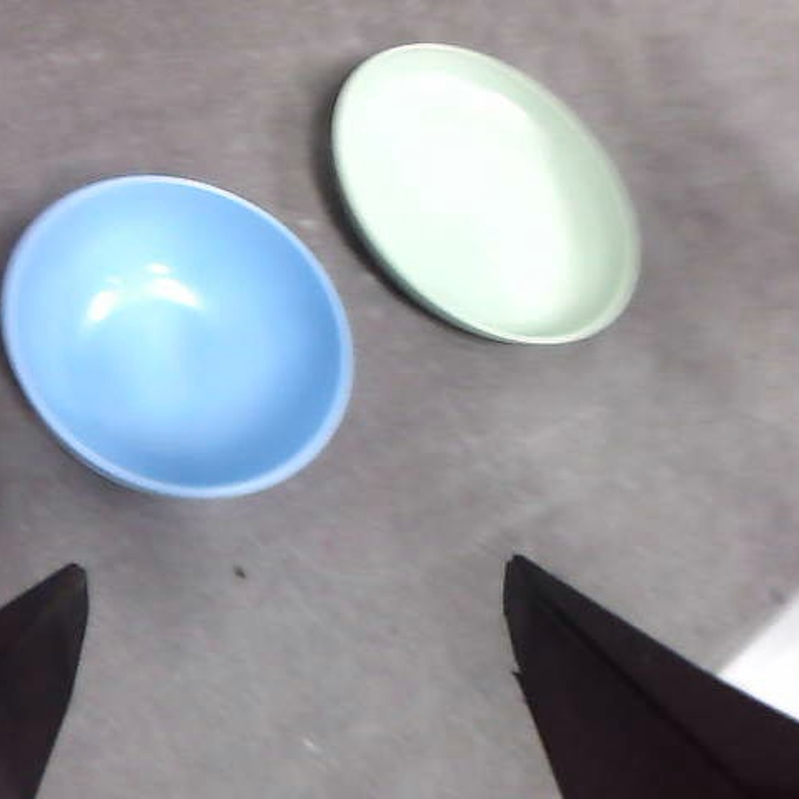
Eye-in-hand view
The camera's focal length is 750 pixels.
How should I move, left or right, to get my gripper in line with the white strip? right
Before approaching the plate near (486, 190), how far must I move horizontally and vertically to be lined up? right by 11.5 centimetres; up by 2.9 centimetres
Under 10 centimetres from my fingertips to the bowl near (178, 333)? no
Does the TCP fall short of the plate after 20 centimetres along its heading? yes
